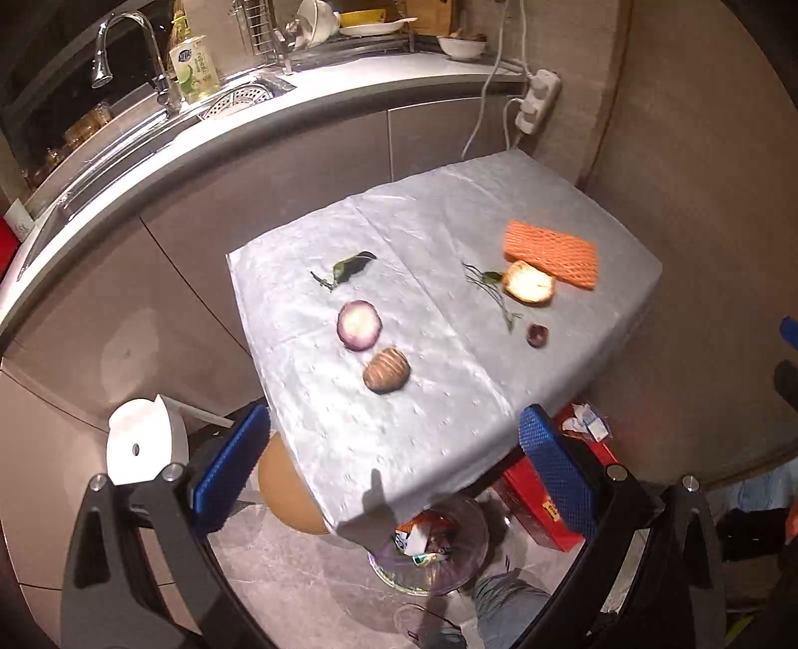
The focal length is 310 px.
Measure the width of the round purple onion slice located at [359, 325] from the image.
Roughly 4.8 centimetres.
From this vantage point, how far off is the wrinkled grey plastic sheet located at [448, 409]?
Roughly 27.2 centimetres.
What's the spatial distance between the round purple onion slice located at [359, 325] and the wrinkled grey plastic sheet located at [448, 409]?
Roughly 11.9 centimetres.
